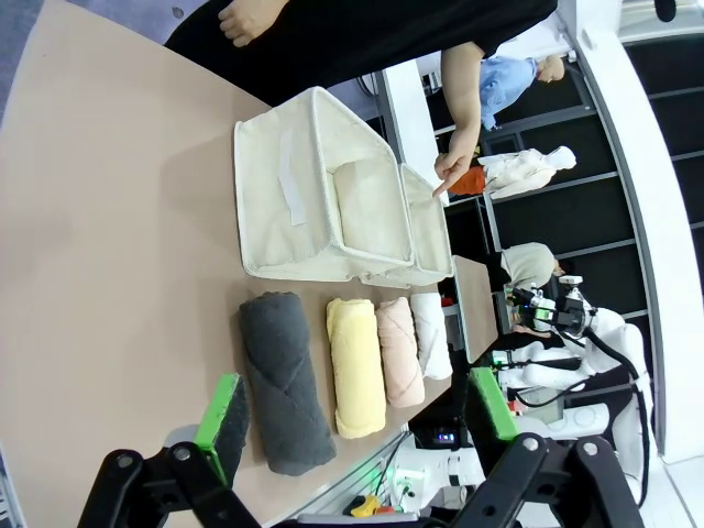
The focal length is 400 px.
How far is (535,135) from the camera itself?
4.267 meters

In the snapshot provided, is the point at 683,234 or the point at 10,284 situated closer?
the point at 10,284

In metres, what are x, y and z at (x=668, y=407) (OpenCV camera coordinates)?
(3.301, 1.429, 3.033)

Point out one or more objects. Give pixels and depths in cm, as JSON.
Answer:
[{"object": "grey towel", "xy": [284, 380], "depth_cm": 41.9}]

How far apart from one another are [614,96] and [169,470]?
5083 millimetres

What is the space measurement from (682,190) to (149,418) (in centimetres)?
494.7

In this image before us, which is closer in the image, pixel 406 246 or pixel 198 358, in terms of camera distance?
pixel 198 358

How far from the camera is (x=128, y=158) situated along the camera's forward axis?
350 millimetres

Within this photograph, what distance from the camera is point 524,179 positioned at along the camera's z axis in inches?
133.11

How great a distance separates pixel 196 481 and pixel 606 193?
4.870m

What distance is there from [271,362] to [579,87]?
5.098 meters

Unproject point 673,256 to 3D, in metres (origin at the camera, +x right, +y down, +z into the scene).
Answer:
(3.382, -0.140, 3.212)

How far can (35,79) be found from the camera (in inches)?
9.93

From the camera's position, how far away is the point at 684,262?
123.61 inches

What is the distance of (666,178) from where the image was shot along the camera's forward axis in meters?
3.291

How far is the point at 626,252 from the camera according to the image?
146.03 inches

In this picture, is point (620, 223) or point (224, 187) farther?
point (620, 223)

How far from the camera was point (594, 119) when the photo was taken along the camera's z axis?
3892mm
